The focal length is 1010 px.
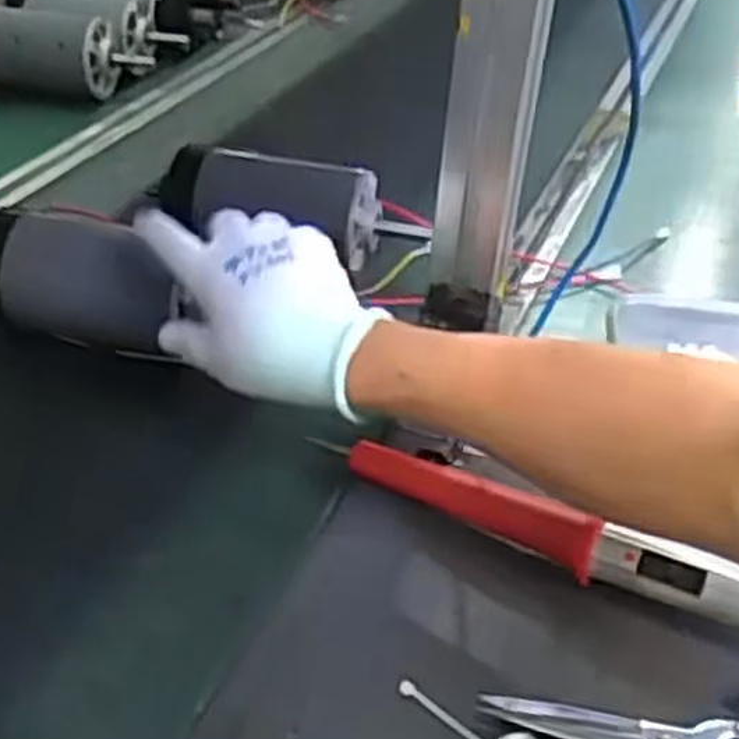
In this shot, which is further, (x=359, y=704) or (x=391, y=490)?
(x=391, y=490)

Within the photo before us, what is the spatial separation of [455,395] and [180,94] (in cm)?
73.4

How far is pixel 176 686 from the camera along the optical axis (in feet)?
1.492

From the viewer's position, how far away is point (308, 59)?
1266 millimetres

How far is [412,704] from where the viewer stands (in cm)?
46.0

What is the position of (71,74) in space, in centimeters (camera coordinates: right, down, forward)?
(-31.5, -31.1, 108.0)

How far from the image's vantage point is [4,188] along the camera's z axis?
0.879 metres

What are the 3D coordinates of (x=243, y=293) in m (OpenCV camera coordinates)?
(-0.067, -0.040, 0.539)

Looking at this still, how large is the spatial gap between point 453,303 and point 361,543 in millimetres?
158

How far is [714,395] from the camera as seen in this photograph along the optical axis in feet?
1.375

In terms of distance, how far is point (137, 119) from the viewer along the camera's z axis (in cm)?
105.5

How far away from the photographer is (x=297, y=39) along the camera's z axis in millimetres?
1281

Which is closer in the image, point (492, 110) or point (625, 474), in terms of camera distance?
point (625, 474)

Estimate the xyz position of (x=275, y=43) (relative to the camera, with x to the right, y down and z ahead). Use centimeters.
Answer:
(-11.4, -38.9, 124.5)

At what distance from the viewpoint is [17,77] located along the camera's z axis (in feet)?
3.503

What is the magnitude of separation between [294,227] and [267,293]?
63 mm

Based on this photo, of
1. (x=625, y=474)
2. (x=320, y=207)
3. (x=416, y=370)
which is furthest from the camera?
(x=320, y=207)

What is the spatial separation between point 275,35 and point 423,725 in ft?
3.327

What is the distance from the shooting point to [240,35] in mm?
1269

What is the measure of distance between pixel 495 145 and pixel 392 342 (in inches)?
7.11

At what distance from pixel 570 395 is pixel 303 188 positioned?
38.5cm

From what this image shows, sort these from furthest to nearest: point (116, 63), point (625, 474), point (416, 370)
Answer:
point (116, 63) → point (416, 370) → point (625, 474)

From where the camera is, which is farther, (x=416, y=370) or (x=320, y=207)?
(x=320, y=207)
